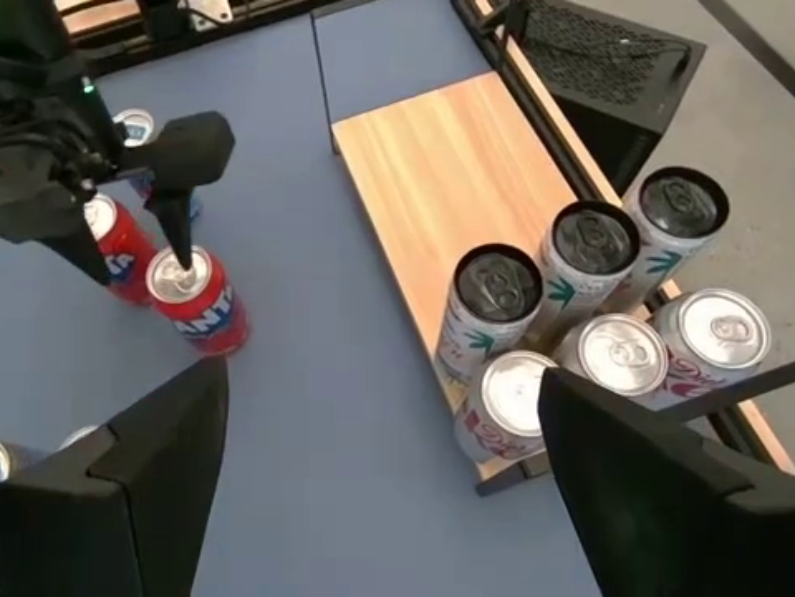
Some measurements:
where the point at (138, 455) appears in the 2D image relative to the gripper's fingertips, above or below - below
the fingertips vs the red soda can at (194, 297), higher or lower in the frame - lower
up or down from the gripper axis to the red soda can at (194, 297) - down
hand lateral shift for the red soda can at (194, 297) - left by 12.8 centimeters
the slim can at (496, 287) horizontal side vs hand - right
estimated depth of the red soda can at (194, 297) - 43.0 centimeters
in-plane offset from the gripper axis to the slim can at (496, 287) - right by 8.5 centimeters; down by 5.3 centimeters
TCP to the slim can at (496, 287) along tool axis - 21.9 centimeters
